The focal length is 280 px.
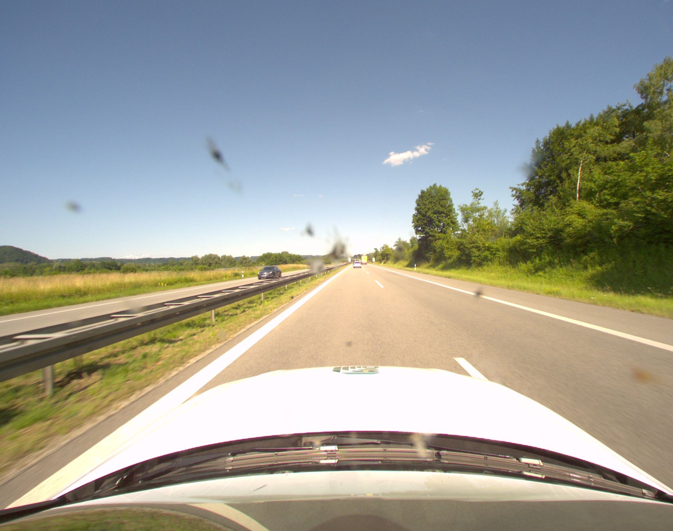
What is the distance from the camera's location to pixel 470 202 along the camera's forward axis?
27.2 metres

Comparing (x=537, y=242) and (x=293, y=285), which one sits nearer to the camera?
(x=293, y=285)

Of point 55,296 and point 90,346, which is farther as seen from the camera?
point 55,296

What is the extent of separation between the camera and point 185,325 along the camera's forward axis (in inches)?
274

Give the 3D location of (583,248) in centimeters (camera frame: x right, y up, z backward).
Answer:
(1414, 96, -1535)

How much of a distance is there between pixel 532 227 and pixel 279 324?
20407 mm

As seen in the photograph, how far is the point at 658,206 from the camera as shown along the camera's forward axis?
38.2 feet

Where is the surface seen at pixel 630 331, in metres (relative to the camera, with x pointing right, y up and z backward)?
(5.95, -1.32, -5.41)

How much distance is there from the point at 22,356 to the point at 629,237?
20459 mm

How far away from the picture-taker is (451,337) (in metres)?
5.44

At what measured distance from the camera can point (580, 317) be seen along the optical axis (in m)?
6.83

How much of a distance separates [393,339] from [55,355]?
15.5 ft

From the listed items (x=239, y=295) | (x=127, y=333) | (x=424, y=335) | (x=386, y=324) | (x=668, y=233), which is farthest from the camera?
(x=668, y=233)

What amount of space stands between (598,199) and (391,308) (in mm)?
20744

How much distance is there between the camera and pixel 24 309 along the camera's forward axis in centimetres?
1422

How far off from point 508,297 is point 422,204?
122ft

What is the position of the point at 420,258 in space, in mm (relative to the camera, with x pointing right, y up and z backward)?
(16513, 1297, -54584)

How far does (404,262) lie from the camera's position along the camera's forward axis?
70.4 metres

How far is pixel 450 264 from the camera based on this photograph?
35023 mm

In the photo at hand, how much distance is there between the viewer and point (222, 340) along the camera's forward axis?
5.66 m

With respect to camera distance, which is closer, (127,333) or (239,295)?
(127,333)

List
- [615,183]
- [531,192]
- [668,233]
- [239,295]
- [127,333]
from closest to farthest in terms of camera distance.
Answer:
[127,333] → [239,295] → [668,233] → [615,183] → [531,192]

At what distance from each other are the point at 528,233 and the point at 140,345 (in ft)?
74.7
